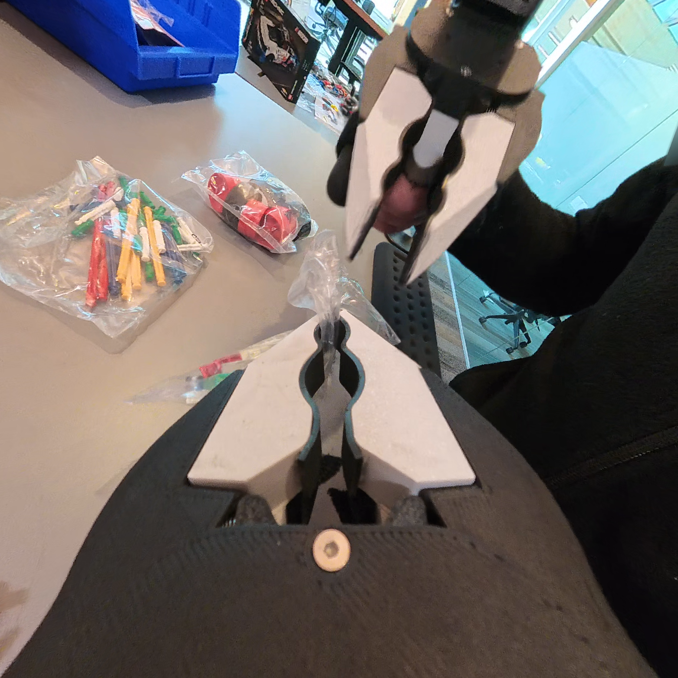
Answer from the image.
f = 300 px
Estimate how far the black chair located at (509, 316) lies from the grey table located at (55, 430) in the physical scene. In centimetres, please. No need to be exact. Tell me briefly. Approximately 334 cm.
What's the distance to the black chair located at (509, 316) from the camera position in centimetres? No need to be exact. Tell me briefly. Roughly 295 cm.
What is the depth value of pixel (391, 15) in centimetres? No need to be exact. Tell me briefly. Estimated at 494 cm.
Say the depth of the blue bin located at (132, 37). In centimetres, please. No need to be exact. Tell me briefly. Depth: 31 cm.
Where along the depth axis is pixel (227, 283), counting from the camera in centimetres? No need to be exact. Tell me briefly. Roughly 29 cm.
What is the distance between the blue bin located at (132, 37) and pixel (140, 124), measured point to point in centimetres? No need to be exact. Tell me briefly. approx 7 cm
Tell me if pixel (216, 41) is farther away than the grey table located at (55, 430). Yes.
